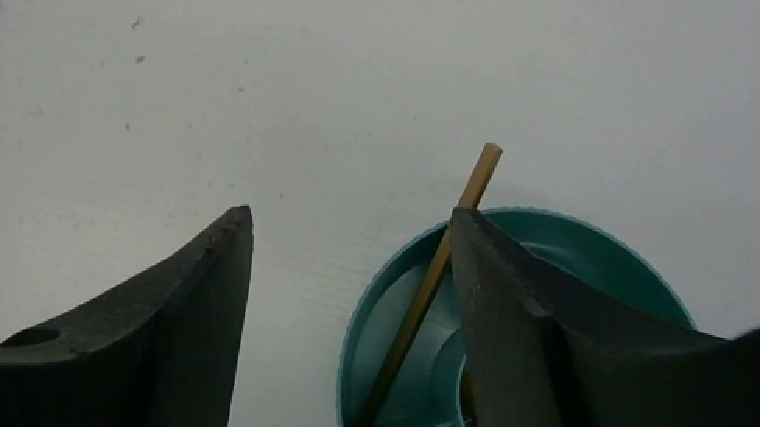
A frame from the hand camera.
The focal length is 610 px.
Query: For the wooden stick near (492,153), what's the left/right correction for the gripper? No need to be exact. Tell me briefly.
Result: 6 cm to the right to line up with the wooden stick near (492,153).
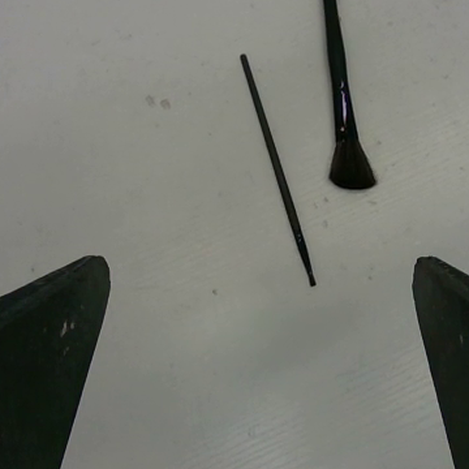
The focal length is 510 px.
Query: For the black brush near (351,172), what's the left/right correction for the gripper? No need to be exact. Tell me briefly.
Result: 5 cm to the right to line up with the black brush near (351,172).
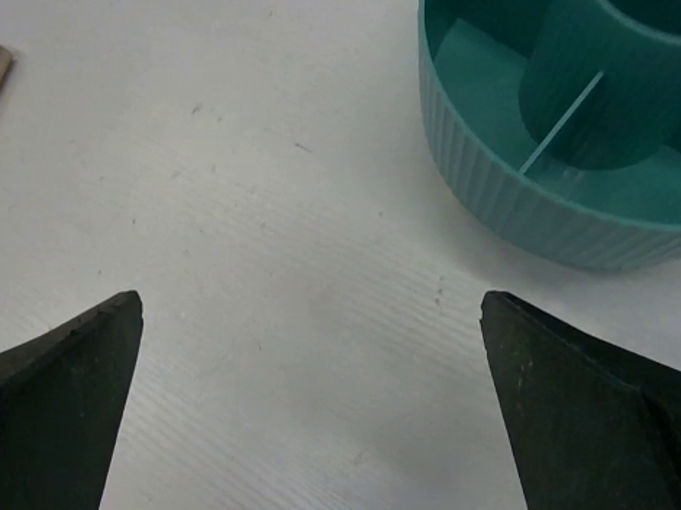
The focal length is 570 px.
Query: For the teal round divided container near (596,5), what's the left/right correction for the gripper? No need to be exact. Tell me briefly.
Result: 8 cm to the right to line up with the teal round divided container near (596,5).
